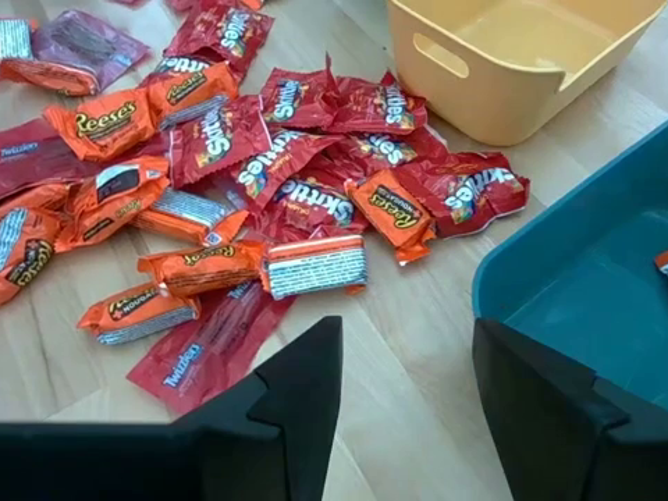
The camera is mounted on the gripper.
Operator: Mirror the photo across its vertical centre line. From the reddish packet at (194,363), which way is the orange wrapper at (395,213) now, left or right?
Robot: left
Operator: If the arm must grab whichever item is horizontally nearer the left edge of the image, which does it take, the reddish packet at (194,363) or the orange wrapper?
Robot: the reddish packet
